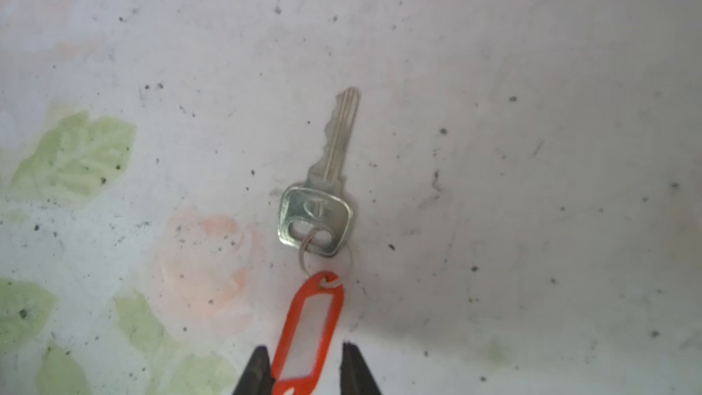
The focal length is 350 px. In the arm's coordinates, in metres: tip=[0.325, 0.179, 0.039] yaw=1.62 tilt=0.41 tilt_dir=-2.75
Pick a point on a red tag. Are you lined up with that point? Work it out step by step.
Red tag: pixel (292, 390)
Spot straight below the gripper: (312, 314)
Gap right in the image: about -0.006 m
Gap up in the image: about -0.027 m
Image right, in the arm's axes = (cos(yaw), sin(yaw)) = (cos(1.62), sin(1.62)) = (-0.049, 0.999)
Image up, in the arm's axes = (-sin(yaw), cos(yaw)) = (-0.999, -0.049)
Move = gap right * image right + gap up * image up = -0.006 * (-0.049, 0.999) + (-0.027) * (-0.999, -0.049) = (0.027, -0.005) m
Goal = tip + move = (0.325, 0.179) + (0.027, -0.005) = (0.352, 0.174) m
Length of the move = sqrt(0.027^2 + (-0.005)^2) = 0.027 m
Lined up (within 0.02 m)? 0.027 >= 0.02, so no
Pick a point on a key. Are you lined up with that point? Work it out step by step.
Key: pixel (316, 206)
Spot straight below the gripper: (312, 314)
Gap right in the image: about 0.002 m
Gap up in the image: about 0.035 m
Image right, in the arm's axes = (cos(yaw), sin(yaw)) = (cos(1.62), sin(1.62)) = (-0.049, 0.999)
Image up, in the arm's axes = (-sin(yaw), cos(yaw)) = (-0.999, -0.049)
Move = gap right * image right + gap up * image up = 0.002 * (-0.049, 0.999) + 0.035 * (-0.999, -0.049) = (-0.035, 0.000) m
Goal = tip + move = (0.325, 0.179) + (-0.035, 0.000) = (0.290, 0.179) m
Length of the move = sqrt((-0.035)^2 + 0.000^2) = 0.035 m
Lined up (within 0.02 m)? 0.035 >= 0.02, so no
